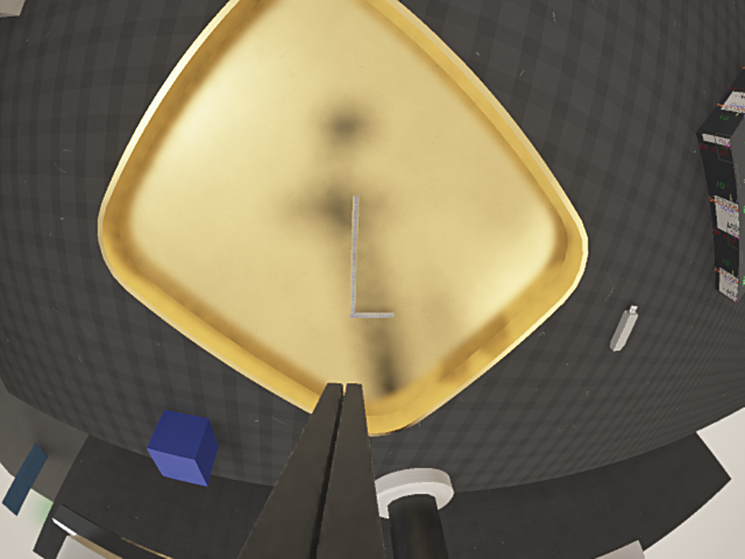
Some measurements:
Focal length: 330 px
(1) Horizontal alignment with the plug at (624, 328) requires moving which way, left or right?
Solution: My answer: right.
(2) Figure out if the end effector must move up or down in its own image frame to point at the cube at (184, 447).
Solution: Down from the camera's view.
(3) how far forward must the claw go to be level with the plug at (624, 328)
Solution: 107 millimetres.
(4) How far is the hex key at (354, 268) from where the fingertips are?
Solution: Looks like 87 millimetres.
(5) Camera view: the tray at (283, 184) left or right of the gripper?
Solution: Confirmed: left.
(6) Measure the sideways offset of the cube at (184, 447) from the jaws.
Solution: Estimate: 137 millimetres to the left.
